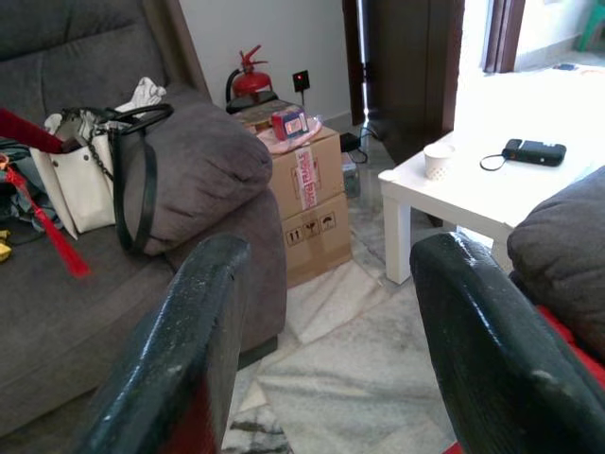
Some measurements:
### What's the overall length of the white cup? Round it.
~8 cm

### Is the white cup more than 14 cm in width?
Nope

